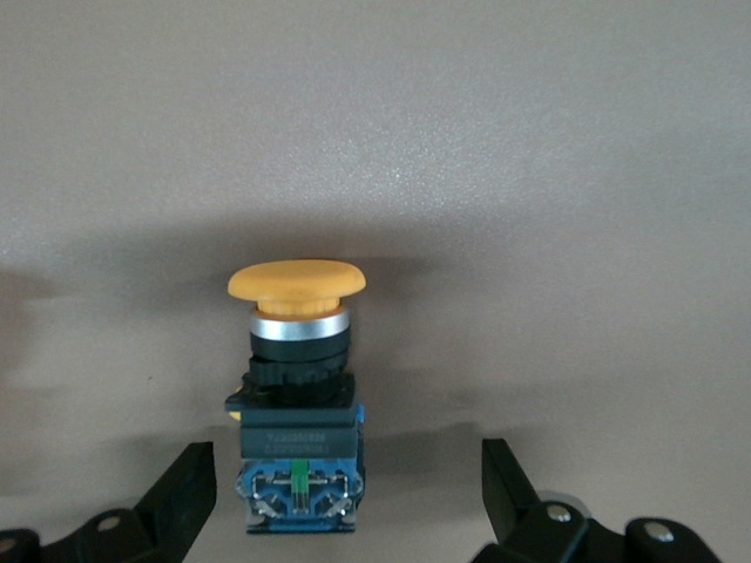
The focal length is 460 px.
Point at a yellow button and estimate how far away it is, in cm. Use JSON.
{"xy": [288, 287], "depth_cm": 13.0}
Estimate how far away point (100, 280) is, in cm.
14.8
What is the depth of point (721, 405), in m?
0.162
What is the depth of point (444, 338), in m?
0.155
